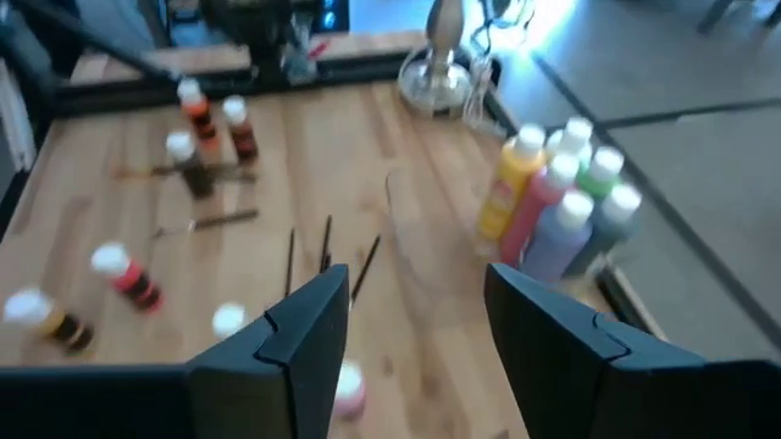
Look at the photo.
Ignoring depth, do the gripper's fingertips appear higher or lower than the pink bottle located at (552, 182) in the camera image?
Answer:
Lower.
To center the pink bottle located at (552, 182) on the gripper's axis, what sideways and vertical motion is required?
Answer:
15.3 cm to the right, 5.1 cm down.
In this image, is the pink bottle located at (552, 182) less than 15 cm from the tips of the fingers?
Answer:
No.
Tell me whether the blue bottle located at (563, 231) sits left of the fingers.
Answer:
No.
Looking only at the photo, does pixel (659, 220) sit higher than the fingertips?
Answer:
Yes.
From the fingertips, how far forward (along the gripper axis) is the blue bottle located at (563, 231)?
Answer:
About 24.3 cm.
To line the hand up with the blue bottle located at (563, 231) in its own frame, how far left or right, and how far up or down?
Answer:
15.1 cm to the right, 8.6 cm down.
